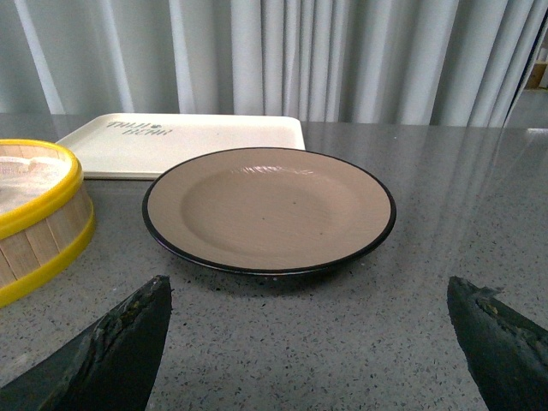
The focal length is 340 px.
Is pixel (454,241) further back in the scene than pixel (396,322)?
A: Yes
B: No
A
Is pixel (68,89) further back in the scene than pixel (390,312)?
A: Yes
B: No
A
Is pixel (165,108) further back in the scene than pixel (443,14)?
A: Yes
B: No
A
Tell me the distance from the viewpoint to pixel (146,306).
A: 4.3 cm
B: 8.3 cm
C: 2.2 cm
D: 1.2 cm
B
